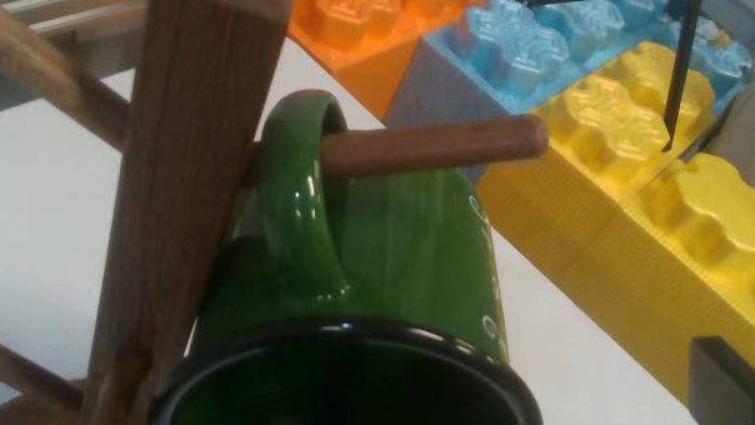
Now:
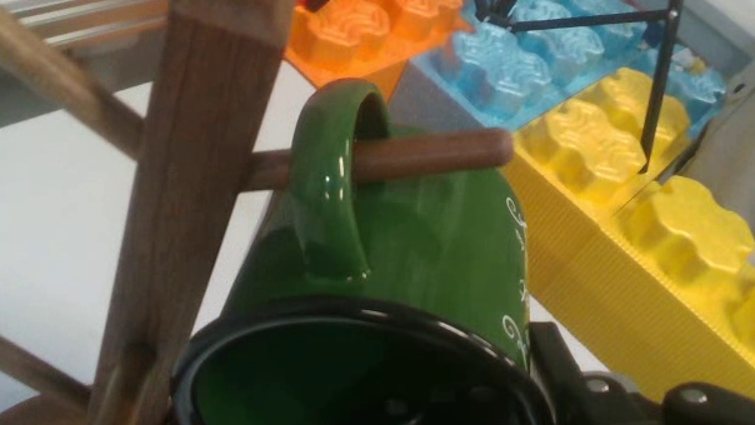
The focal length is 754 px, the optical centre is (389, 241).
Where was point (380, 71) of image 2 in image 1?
[392, 50]
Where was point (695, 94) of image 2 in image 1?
[720, 68]
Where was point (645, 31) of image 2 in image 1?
[667, 3]
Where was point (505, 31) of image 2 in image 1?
[521, 6]
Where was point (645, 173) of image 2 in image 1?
[669, 151]
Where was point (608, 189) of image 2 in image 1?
[630, 168]
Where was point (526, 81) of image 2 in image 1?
[544, 58]
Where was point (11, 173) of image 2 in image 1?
[7, 159]
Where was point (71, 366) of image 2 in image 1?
[64, 360]
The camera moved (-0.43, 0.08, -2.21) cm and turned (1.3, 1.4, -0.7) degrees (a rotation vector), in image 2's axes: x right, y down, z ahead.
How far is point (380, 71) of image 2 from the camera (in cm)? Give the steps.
In image 1: (392, 50)
Lens distortion: small
Corrected for the turn = (392, 50) rotated by (-1.3, -1.4, 0.7) degrees = (376, 68)
Shift in x = 376 - 380 = -4 px, too small to triangulate
Estimated depth ≈ 88.0 cm
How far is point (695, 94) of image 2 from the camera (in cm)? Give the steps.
In image 1: (720, 68)
Lens distortion: small
Corrected for the turn = (720, 68) rotated by (-1.3, -1.4, 0.7) degrees = (699, 91)
Shift in x = 699 - 695 = 4 px, too small to triangulate
Estimated depth ≈ 108.1 cm
